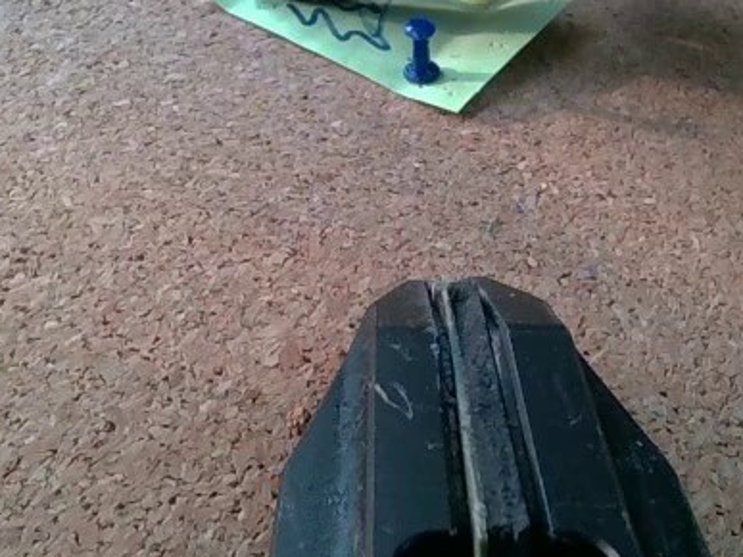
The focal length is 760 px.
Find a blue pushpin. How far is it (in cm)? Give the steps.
Position in the image: (423, 72)
Opposite edges: (422, 18), (422, 83)
Apparent size = 83 − 18 = 65 px
Real size ≈ 1.3 cm
Depth = focal length × real size / apparent size = 760 × 1.3 / 65 = 15.2 cm
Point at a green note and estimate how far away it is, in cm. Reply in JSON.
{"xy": [359, 33], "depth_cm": 17.1}
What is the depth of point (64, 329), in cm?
11.0
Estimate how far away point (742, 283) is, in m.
0.125
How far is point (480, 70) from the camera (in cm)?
16.2
